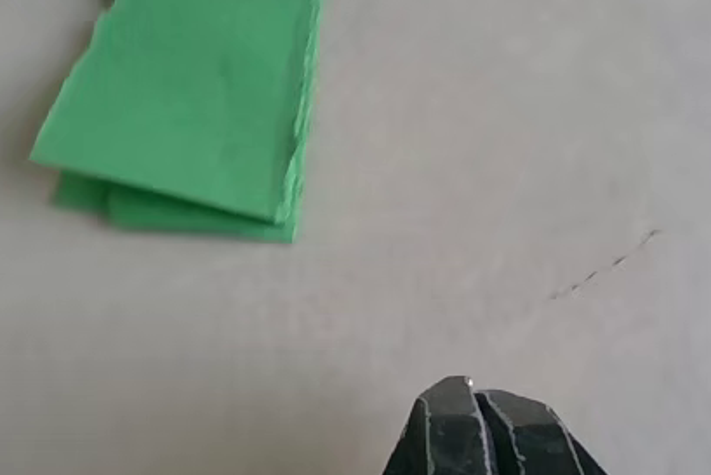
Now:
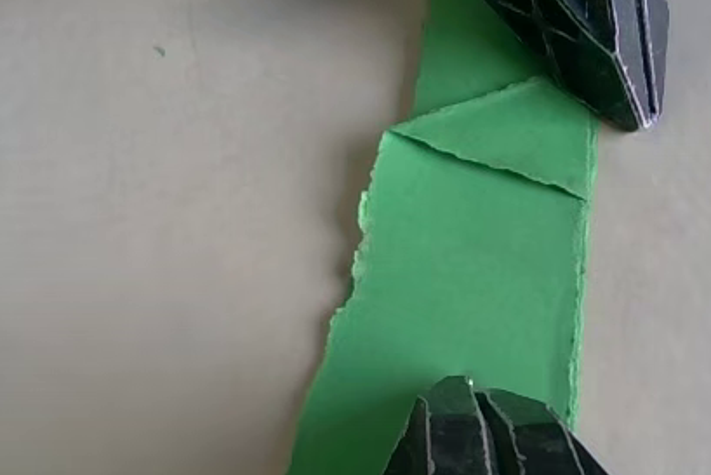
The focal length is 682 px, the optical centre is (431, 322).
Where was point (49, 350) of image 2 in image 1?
out of view
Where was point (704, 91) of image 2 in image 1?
out of view
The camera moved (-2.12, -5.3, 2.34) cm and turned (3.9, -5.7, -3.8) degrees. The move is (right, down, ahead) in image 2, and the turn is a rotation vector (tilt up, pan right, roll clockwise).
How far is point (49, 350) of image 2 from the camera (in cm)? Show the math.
Same point in image 1: out of view, so can't triangulate
Depth ≈ 10.1 cm
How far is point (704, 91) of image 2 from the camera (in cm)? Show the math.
Same point in image 1: out of view, so can't triangulate
Depth ≈ 13.0 cm
